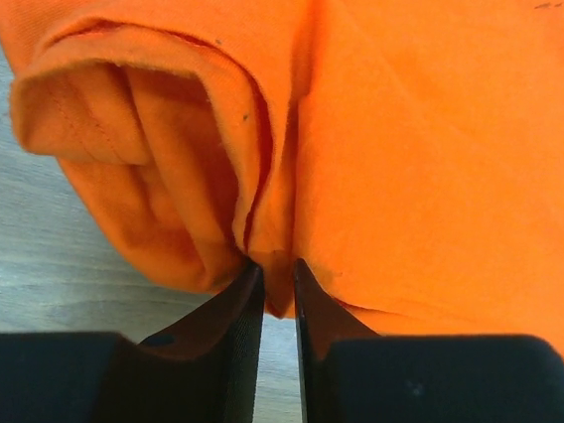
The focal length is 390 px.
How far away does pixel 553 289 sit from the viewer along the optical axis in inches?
7.89

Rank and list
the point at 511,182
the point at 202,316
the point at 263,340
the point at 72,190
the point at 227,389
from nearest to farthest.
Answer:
1. the point at 227,389
2. the point at 202,316
3. the point at 72,190
4. the point at 263,340
5. the point at 511,182

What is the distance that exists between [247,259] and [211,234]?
0.017 metres

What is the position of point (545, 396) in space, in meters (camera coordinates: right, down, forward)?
(0.021, 0.015, 0.029)

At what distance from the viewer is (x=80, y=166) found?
12.3cm

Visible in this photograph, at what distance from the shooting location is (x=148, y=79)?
0.119m

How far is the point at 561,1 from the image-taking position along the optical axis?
7.00 inches

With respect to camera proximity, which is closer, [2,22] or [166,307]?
[2,22]

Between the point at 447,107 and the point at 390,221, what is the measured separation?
5.7 centimetres

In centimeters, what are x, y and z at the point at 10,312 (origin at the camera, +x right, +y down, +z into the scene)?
(-9.3, 3.5, 13.4)

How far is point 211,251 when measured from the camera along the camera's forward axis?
0.134 m

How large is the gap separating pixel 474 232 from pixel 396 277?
0.048m

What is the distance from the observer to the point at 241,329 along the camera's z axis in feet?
0.289

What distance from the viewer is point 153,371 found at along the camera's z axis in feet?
0.142

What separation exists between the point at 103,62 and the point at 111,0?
1.7 cm

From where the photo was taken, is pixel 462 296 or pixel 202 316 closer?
pixel 202 316

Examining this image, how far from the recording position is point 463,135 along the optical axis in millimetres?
174

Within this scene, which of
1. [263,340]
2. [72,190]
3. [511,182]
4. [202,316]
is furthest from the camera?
[511,182]

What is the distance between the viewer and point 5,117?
12.5cm

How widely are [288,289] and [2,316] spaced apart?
0.100 metres

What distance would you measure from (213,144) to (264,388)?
0.108 m

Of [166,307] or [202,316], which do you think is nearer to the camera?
[202,316]

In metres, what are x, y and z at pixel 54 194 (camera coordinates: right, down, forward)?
(-0.077, -0.006, 0.132)
